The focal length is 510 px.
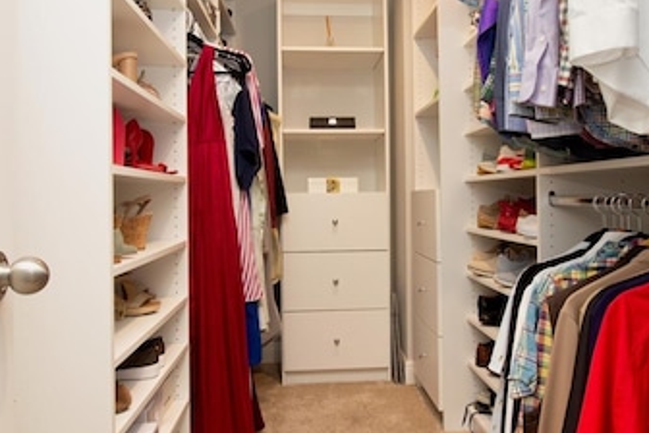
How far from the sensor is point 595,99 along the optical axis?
893mm

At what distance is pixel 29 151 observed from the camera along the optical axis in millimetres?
1081

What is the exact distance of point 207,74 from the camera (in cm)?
177

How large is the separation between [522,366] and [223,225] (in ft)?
3.57

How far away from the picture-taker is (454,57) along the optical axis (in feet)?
6.76

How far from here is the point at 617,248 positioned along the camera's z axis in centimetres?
119

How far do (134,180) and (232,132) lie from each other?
0.42 meters

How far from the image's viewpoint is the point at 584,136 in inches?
42.0

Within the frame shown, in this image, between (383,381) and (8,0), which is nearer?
(8,0)

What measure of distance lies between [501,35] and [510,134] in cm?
26

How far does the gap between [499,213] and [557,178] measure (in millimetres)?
416

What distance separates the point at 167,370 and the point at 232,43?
2024 mm

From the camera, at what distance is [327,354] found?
2643 mm

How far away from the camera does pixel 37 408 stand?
42.7 inches

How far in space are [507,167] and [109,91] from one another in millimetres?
1288

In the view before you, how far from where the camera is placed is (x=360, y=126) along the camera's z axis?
3.12 metres

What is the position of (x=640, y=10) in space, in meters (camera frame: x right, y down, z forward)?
(0.47, -0.31, 0.72)

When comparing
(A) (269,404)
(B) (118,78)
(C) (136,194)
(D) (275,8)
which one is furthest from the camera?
(D) (275,8)

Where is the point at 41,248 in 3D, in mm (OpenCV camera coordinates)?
(-579, 65, 1083)

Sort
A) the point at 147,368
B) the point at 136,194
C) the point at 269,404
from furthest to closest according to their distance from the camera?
the point at 269,404
the point at 136,194
the point at 147,368

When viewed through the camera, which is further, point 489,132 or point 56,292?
point 489,132

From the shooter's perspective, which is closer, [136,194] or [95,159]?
[95,159]

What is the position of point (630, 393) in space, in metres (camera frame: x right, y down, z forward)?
(0.50, 0.29, 0.80)
